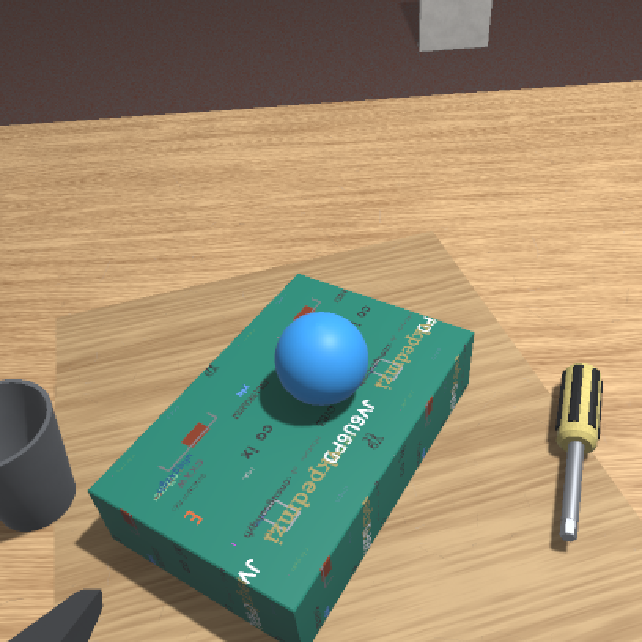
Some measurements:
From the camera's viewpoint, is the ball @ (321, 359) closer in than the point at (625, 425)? yes
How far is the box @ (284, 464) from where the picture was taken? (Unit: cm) 39 centimeters
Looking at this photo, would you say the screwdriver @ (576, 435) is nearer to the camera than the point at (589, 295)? yes
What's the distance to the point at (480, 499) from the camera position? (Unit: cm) 43 centimeters
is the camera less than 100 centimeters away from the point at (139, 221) yes
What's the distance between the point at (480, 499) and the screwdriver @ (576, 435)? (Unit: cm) 7 centimeters
